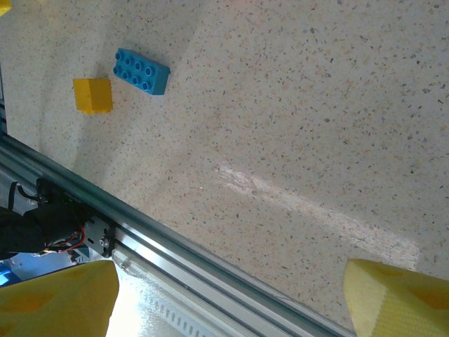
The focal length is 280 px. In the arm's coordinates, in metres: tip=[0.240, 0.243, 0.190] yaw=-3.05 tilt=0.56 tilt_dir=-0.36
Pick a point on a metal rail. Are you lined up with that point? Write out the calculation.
Metal rail: at (175, 246)
Going straight down, the gripper lands at: (327, 169)
Offset right in the picture ≈ -0.191 m
Offset up in the picture ≈ -0.130 m
Picture right, in the arm's axes = (cos(yaw), sin(yaw)) = (cos(-3.05), sin(-3.05)) = (-0.996, -0.091)
Picture up, in the arm's axes = (-sin(yaw), cos(yaw)) = (0.091, -0.996)
Move = offset right · picture right + offset up · picture up = -0.191 · (-0.996, -0.091) + (-0.130) · (0.091, -0.996) = (0.178, 0.147) m
Goal = tip + move = (0.240, 0.243) + (0.178, 0.147) = (0.418, 0.390) m
Length of the move = √(0.178² + 0.147²) = 0.231 m
Lined up (within 0.02 m)? 0.231 ≥ 0.02, so no
